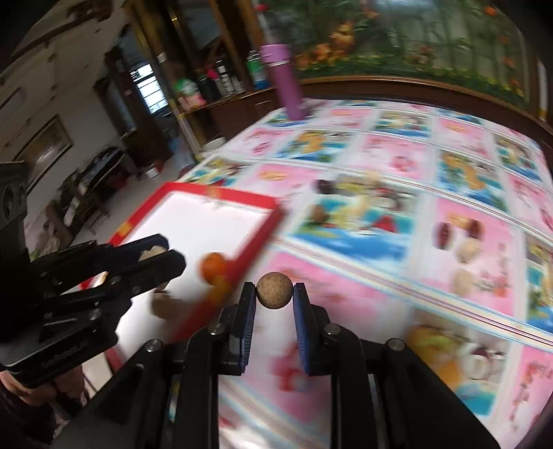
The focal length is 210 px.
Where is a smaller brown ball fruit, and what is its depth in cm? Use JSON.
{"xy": [275, 289], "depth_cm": 11.4}
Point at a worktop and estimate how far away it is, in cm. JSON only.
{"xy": [397, 276], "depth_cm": 16.7}
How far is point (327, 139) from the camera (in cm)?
37.7
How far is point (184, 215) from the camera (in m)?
0.322
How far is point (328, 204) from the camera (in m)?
0.255
